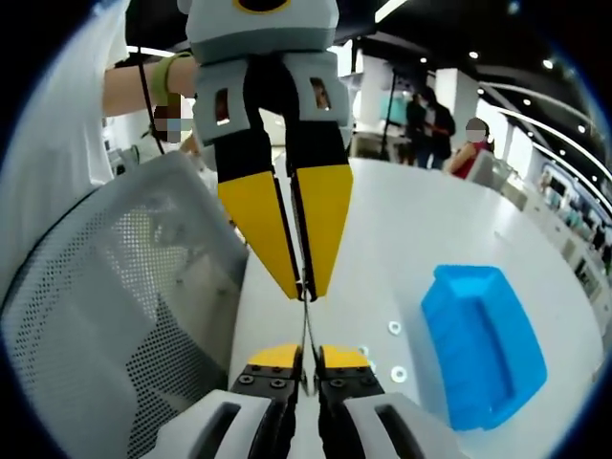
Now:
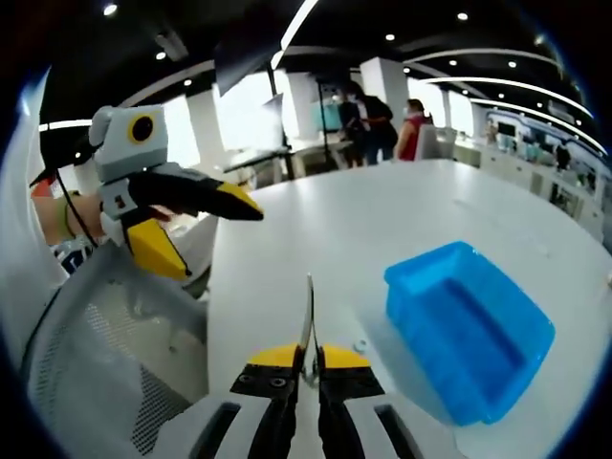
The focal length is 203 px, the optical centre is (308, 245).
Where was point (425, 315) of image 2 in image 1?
[462, 316]
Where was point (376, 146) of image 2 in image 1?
[429, 153]
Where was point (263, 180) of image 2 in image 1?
hidden
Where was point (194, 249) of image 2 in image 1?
hidden
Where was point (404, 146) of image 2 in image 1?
[461, 165]
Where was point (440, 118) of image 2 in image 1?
[500, 149]
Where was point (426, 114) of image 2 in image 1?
[490, 140]
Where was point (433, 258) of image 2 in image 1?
[474, 272]
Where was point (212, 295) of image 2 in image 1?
hidden
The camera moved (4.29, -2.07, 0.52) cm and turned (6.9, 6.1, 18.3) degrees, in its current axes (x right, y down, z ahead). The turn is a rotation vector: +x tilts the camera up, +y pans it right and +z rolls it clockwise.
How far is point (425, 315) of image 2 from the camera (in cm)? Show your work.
In image 1: (462, 316)
Lens distortion: too large to triangulate
Depth by eye ≈ 13.5 cm
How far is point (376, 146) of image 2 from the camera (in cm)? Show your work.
In image 1: (429, 153)
Lens distortion: too large to triangulate
Depth by eye ≈ 187.3 cm
